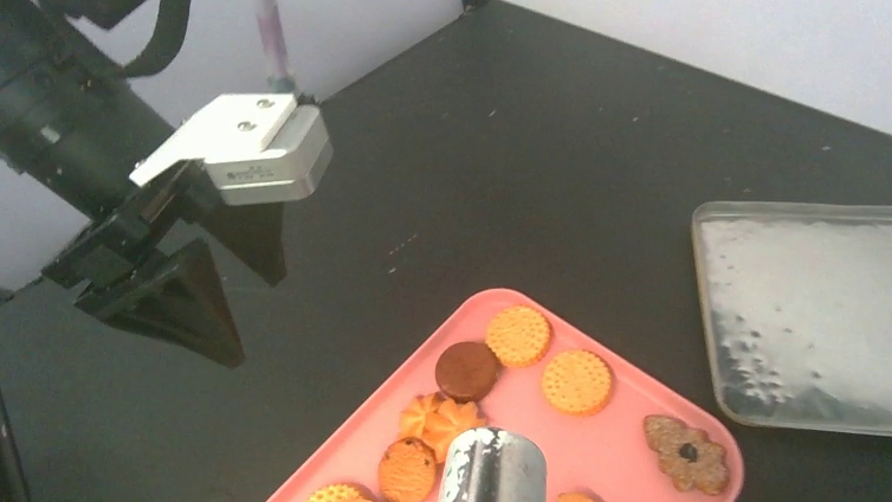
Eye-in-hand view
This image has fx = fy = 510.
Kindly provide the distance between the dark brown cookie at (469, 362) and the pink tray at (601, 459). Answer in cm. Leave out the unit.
10.7
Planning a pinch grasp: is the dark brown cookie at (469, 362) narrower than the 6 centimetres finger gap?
Yes
